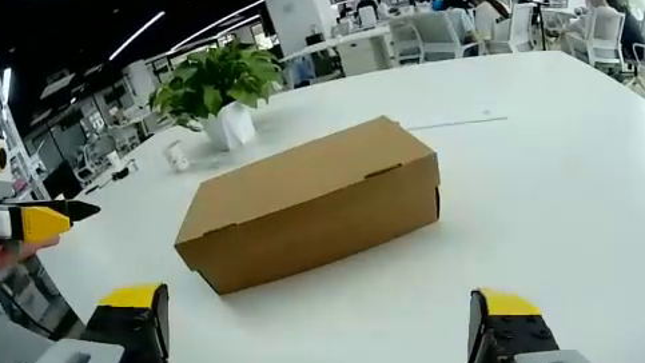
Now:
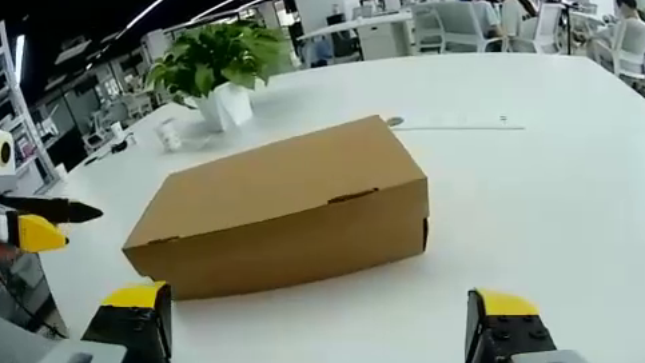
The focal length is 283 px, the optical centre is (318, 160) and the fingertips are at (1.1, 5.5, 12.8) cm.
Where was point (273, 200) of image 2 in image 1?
[307, 187]
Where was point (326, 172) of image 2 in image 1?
[351, 161]
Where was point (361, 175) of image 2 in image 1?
[383, 158]
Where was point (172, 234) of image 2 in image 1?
[228, 223]
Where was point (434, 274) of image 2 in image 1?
[449, 236]
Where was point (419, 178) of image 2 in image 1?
[431, 153]
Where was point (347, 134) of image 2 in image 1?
[361, 132]
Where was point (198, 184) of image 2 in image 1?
[233, 185]
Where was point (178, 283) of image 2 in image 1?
[225, 272]
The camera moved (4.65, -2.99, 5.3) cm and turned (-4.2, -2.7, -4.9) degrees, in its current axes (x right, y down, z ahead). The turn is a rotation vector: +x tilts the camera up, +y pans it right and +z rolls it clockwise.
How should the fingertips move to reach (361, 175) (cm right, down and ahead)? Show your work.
In image 1: (383, 158)
Lens distortion: small
Without the rotation = (383, 158) rotated by (4.2, 2.7, 4.9) degrees = (398, 143)
Parallax in x = 398 - 361 = 37 px
Pixels from centre = 398 - 318 = 80 px
Depth = (focal length · move right - pixels from centre · move ahead) / parallax = (283 · 4.65 - 80 · 5.3) / 37 = (1315.95 - 424) / 37 = 891.95 / 37 = 24.1 cm
Right of the camera = (x - centre x) · depth / focal length = (361 - 318) · 24.1 / 283 = 3.7 cm
Down from the camera = (y - centre y) · depth / focal length = (175 - 160) · 24.1 / 283 = 1.3 cm
From the fingertips = (right, down, depth) - fingertips = (3.7, 1.3, 24.1) - (1.1, 5.5, 12.8) = (2.6, -4.2, 11.3) cm
Would the fingertips close on that exact spot? no
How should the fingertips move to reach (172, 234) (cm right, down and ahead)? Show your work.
In image 1: (228, 223)
Lens distortion: too large to triangulate
Depth ≈ 23.0 cm
Right of the camera ≈ -13.4 cm
Down from the camera ≈ 6.8 cm
From the fingertips = (right, down, depth) - fingertips = (-13.4, 6.8, 23.0) - (1.1, 5.5, 12.8) = (-14.5, 1.3, 10.2) cm
Would the fingertips close on that exact spot? no
